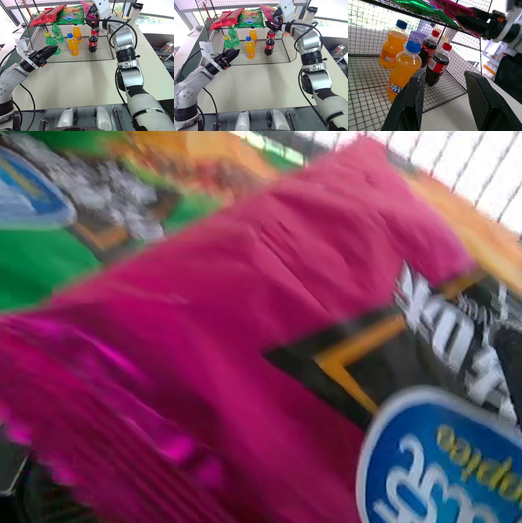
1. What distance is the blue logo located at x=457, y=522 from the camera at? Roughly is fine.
around 10 centimetres
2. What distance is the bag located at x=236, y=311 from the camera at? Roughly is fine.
around 9 centimetres
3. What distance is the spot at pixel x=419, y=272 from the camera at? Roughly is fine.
around 13 centimetres
